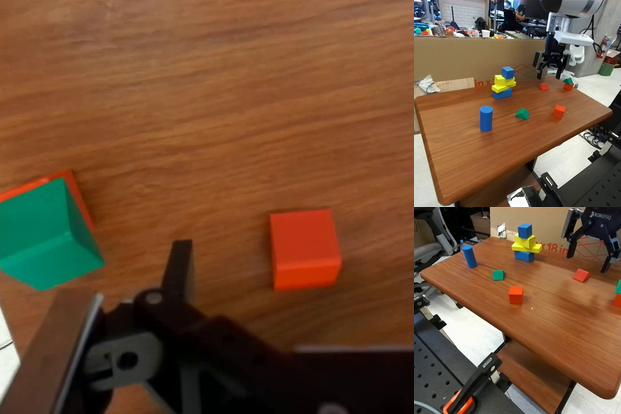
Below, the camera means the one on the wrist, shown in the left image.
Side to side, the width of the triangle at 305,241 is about 31 millimetres.
